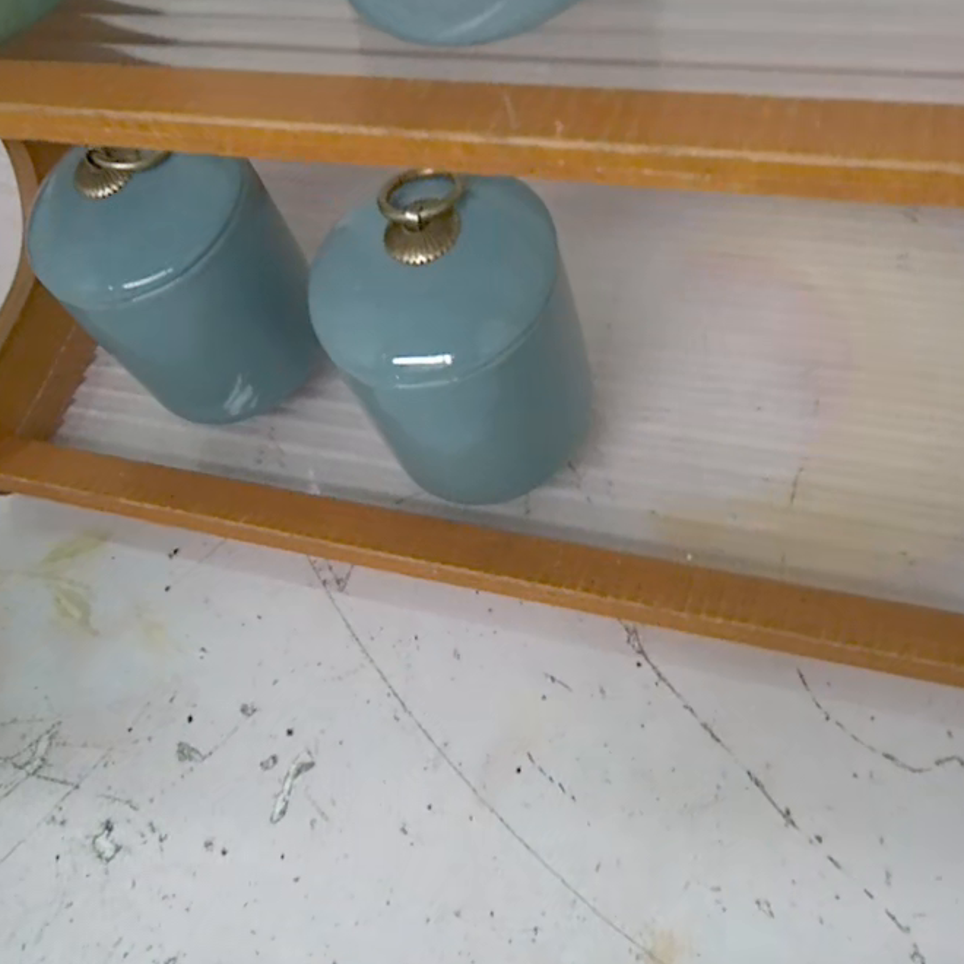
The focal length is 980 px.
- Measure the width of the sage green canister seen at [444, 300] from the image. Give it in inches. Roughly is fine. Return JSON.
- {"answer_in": 3}
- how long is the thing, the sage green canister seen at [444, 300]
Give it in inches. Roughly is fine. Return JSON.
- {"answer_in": 4}
